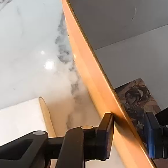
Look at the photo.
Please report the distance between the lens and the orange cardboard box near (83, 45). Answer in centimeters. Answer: That's 17.8 cm.
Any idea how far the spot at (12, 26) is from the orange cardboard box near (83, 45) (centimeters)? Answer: I get 22.1 cm.
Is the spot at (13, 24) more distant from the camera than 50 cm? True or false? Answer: false
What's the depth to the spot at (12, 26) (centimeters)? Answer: About 35.0 cm from the camera.
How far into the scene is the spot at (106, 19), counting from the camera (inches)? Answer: I'd estimate 10.1 in.
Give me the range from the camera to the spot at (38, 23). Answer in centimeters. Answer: The depth is 34.6 cm.
